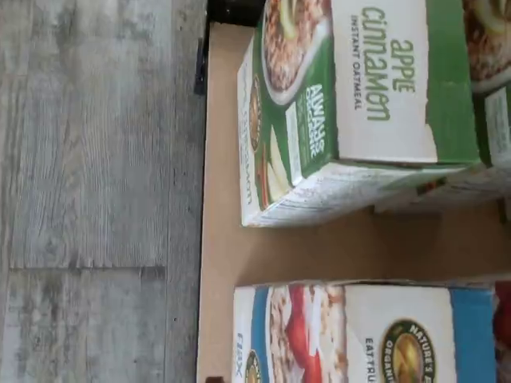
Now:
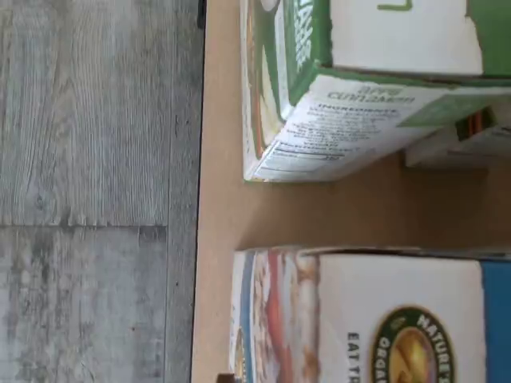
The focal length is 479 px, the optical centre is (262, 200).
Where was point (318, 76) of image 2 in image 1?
[329, 163]
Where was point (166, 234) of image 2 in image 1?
[165, 273]
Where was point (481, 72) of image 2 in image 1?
[436, 160]
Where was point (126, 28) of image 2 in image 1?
[130, 92]
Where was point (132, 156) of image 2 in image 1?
[135, 204]
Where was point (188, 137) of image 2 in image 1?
[185, 187]
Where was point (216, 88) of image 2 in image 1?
[216, 148]
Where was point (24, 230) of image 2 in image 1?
[35, 272]
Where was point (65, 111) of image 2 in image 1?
[74, 164]
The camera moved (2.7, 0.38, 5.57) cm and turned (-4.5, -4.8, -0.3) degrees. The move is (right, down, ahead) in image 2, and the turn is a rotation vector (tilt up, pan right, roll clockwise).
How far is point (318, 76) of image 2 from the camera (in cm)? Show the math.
Match in image 1: (329, 163)
Lens distortion: small
With the camera's turn undone = (329, 163) rotated by (4.5, 4.8, 0.3) degrees = (372, 124)
Parallax in x = 372 − 318 = 54 px
Pixels from centre = 372 − 262 = 110 px
Depth = (focal length × move right − pixels from centre × move ahead) / parallax = (479 × 2.7 − 110 × 5.57) / 54 = (1293.3 − 612.7) / 54 = 680.6 / 54 = 12.6 cm
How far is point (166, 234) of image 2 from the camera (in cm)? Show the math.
Match in image 1: (165, 273)
Lens distortion: small
With the camera's turn undone = (165, 273) rotated by (4.5, 4.8, 0.3) degrees = (207, 234)
Parallax in x = 207 − 166 = 41 px
Pixels from centre = 207 − 262 = -55 px
Depth = (focal length × move right − pixels from centre × move ahead) / parallax = (479 × 2.7 − (-55) × 5.57) / 41 = (1293.3 − (-306.35)) / 41 = 1599.65 / 41 = 39.0 cm
